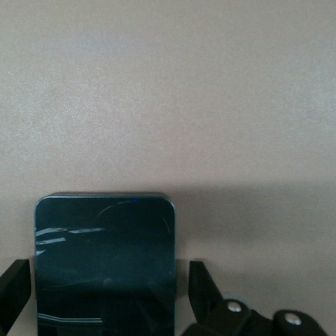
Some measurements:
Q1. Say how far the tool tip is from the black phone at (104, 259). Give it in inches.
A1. 1.0

